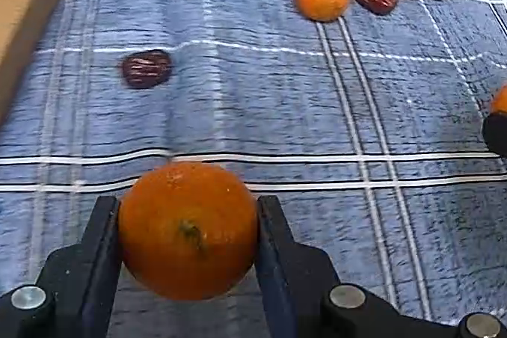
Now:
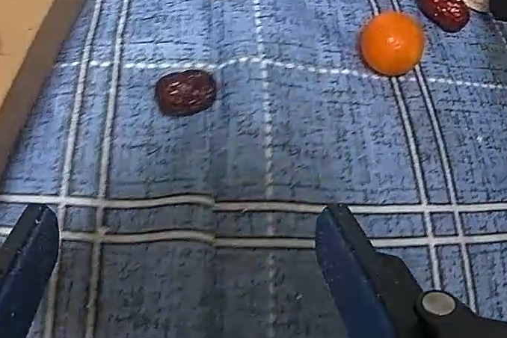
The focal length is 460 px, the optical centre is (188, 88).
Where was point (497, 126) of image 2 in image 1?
[426, 91]
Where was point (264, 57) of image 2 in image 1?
[213, 39]
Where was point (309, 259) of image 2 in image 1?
[257, 199]
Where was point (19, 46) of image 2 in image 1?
[2, 37]
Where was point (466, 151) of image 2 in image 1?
[397, 111]
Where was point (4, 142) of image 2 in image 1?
out of view
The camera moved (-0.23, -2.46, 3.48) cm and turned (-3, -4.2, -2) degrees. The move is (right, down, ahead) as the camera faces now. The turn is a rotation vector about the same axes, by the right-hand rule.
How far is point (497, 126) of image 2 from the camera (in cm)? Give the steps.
In image 1: (426, 91)
Lens distortion: too large to triangulate
Depth ~ 19.5 cm
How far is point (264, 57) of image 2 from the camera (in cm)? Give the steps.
In image 1: (213, 39)
Lens distortion: small
Without the rotation = (213, 39) rotated by (3, 4.2, 2) degrees = (249, 16)
Disparity in y = 16 - 57 = -41 px
Pixels from centre = 16 - 88 = -72 px
Depth = (focal length * move down - pixels from centre * move ahead) / disparity = (460 * (-2.46) - (-72) * 3.48) / (-41) = (-1131.6 - (-250.56)) / (-41) = -881.04 / (-41) = 21.5 cm
